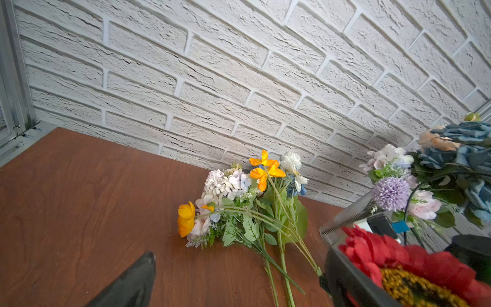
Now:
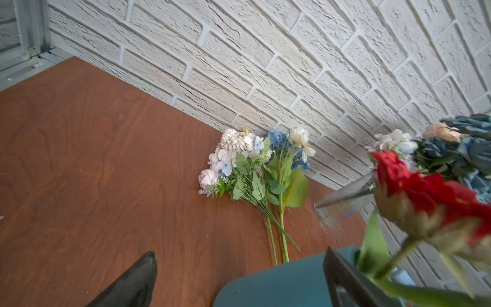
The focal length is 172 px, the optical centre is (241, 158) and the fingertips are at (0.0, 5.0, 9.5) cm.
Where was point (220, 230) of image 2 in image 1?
[215, 288]
